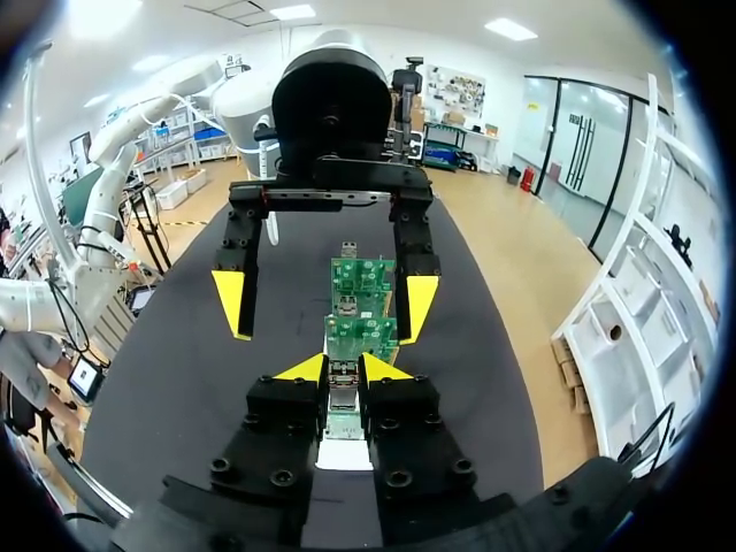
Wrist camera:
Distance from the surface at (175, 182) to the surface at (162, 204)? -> approximately 47 cm
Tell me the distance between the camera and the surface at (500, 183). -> approximately 329 cm
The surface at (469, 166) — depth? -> approximately 356 cm
